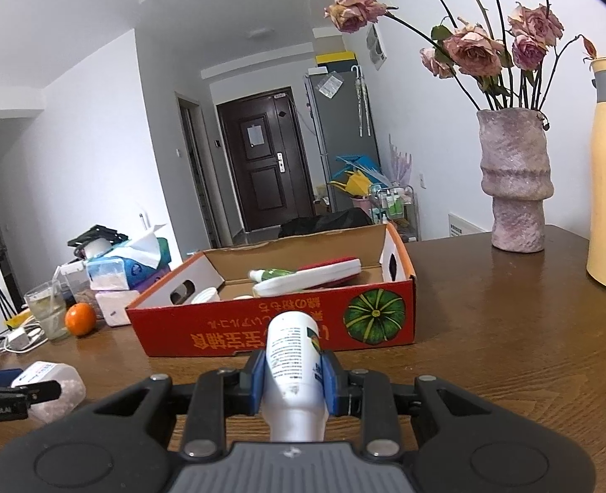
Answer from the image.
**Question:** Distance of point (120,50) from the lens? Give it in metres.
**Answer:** Approx. 2.19 m.

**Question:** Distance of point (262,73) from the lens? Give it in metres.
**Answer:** Approx. 4.22 m.

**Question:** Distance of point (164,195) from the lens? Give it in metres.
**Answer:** Approx. 2.61 m.

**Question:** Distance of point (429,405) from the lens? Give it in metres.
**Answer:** Approx. 0.07 m.

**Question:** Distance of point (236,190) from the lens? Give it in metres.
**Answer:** Approx. 4.77 m.

